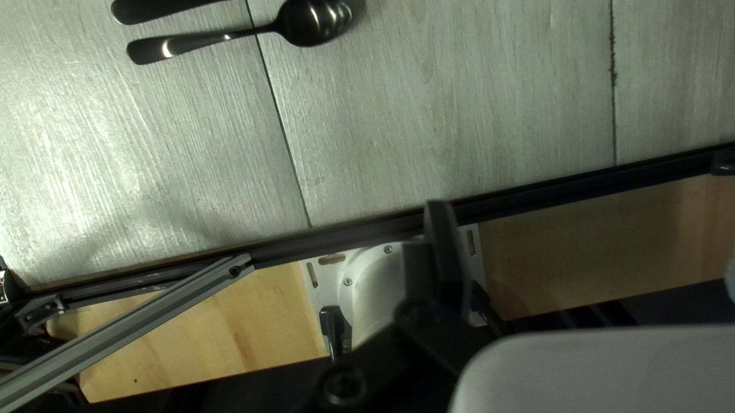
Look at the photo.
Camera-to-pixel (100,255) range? ~51.5 cm
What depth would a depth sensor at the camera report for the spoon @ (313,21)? ~40.7 cm
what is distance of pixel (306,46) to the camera ~42.9 cm
